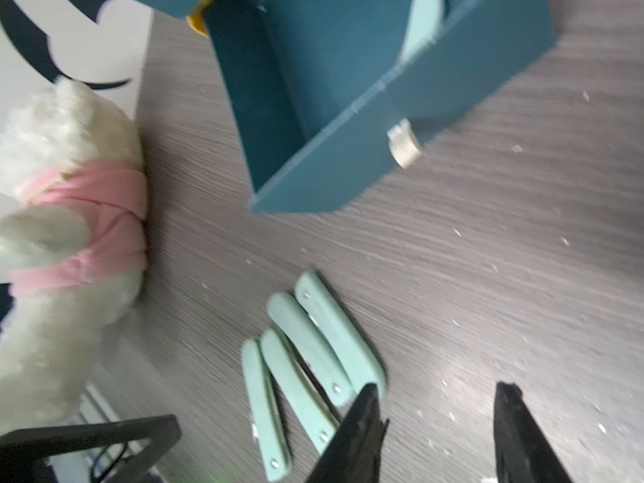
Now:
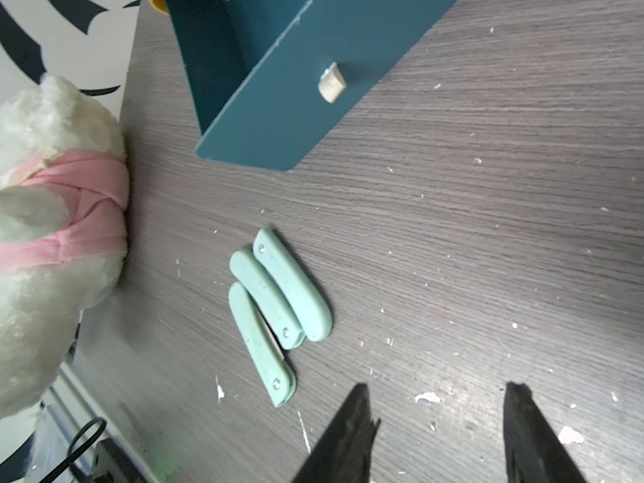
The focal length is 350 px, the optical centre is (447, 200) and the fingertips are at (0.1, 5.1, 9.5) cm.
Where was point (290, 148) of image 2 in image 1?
[344, 196]
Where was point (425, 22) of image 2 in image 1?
[504, 76]
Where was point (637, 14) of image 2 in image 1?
out of view
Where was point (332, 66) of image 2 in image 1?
[403, 124]
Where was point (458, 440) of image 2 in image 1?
out of view
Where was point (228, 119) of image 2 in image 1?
[289, 182]
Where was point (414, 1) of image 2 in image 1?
[502, 60]
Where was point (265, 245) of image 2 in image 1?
[309, 290]
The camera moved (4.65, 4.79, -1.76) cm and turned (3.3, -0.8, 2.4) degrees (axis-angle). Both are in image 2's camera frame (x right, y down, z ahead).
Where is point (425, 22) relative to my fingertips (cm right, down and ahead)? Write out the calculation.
In image 1: (504, 76)
Lens distortion: small
With the camera's turn undone = (504, 76) rotated by (-3.3, 0.8, -2.4) degrees = (503, 96)
Parallax in x = 503 - 425 = 78 px
Pixels from centre = 503 - 447 = 56 px
Depth = (focal length * move right - pixels from centre * move ahead) / parallax = (350 * 4.65 - 56 * (-1.76)) / 78 = (1627.5 - (-98.56)) / 78 = 1726.06 / 78 = 22.1 cm
Right of the camera ≈ -1.4 cm
Down from the camera ≈ -10.5 cm
Offset = (right, down, depth) - fingertips = (-1.4, -10.5, 22.1) - (0.1, 5.1, 9.5) = (-1.5, -15.6, 12.6) cm
Would the fingertips close on that exact spot? no
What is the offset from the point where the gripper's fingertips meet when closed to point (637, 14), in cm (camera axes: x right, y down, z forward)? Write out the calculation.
In image 1: out of view, so can't triangulate
Estimated depth ≈ 16.2 cm
Right of the camera ≈ 8.8 cm
Down from the camera ≈ -8.0 cm
Offset = (right, down, depth) - fingertips = (8.8, -8.0, 16.2) - (0.1, 5.1, 9.5) = (8.7, -13.1, 6.7) cm
Would the fingertips close on that exact spot? no
